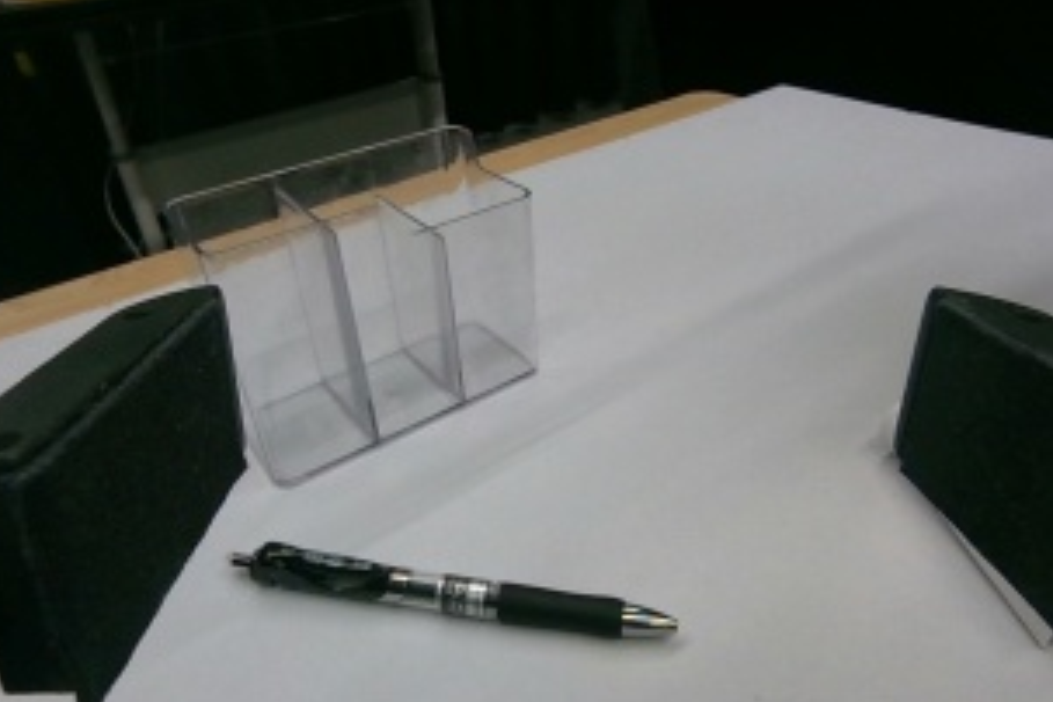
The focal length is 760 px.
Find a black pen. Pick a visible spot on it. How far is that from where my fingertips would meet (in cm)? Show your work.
Where the fingertips would meet: at (585, 369), depth ~ 11.2 cm
Black pen: at (453, 596), depth ~ 23.8 cm
Forward = object depth - fingertip depth = 23.8 - 11.2 = 12.6 cm
Right of the fingertips ~ -3.0 cm
Down from the fingertips ~ 7.4 cm
Straight-line distance = sqrt(forward**2 + right**2 + down**2) = sqrt(12.6**2 + (-3.0)**2 + 7.4**2) = 14.9 cm
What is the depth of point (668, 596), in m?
0.243
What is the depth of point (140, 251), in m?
1.801
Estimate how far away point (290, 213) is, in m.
0.290
